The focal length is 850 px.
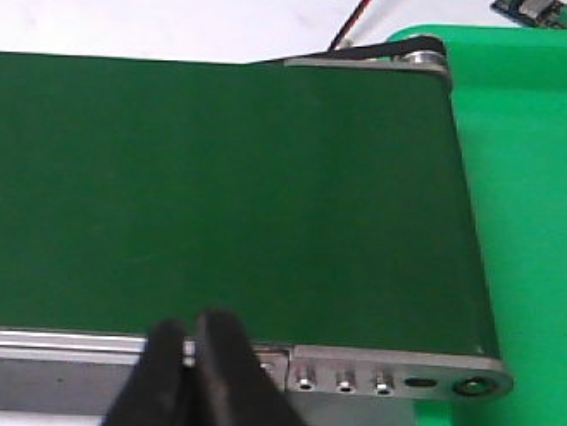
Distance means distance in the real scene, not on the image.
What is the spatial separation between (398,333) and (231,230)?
76mm

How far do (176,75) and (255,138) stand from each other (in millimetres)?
53

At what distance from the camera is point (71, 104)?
1.231 ft

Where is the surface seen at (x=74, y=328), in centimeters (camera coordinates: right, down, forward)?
(-7.7, 4.3, 31.2)

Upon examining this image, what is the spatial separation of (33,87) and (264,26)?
0.185 metres

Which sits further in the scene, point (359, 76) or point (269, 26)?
point (269, 26)

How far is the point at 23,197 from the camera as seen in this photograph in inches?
13.48

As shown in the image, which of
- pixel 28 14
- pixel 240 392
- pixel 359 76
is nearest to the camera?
pixel 240 392

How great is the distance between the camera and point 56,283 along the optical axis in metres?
0.321

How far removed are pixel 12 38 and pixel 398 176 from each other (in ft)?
0.851

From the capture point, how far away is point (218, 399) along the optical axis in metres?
0.090

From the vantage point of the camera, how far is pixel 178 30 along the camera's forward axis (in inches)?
20.13

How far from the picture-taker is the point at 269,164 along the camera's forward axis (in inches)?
14.45

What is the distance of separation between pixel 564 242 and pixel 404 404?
128 millimetres

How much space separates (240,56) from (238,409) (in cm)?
43.1

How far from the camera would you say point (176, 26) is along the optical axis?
0.513 meters

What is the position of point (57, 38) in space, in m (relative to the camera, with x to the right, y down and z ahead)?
(-0.136, -0.105, 0.496)

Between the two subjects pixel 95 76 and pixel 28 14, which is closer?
pixel 95 76

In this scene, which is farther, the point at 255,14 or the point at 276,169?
the point at 255,14

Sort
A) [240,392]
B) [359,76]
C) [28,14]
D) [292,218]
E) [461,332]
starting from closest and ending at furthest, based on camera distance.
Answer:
[240,392]
[461,332]
[292,218]
[359,76]
[28,14]

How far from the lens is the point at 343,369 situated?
1.046 ft

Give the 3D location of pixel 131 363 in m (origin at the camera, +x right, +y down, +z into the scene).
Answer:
(-0.056, 0.056, 0.317)

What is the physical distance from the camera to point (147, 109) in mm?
379
